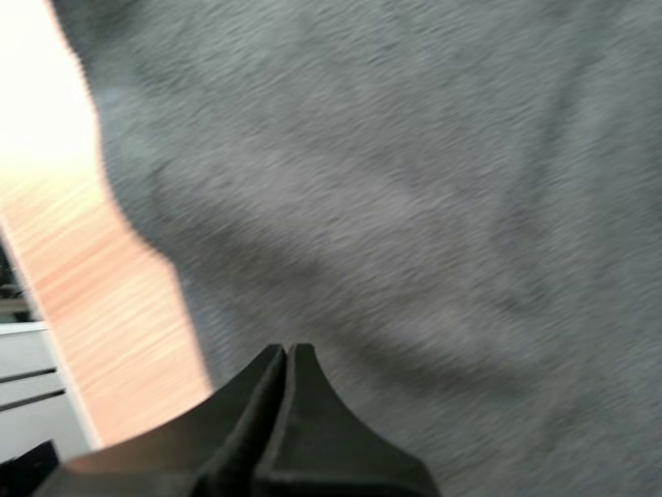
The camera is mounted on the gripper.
Q: What's the camera's distance to the grey cloth seen at x=414, y=156? Reply in plain English.
A: It's about 14.9 cm away.
Q: Estimate, in the real 3D scene, the distance from the surface at x=295, y=145 to the grey cloth seen at x=414, y=156. Reply in plain English.
A: roughly 4.6 cm
Q: How far is the surface at x=267, y=193 from me, looking through this camera? Reply in plain English.
A: Around 15.8 cm.
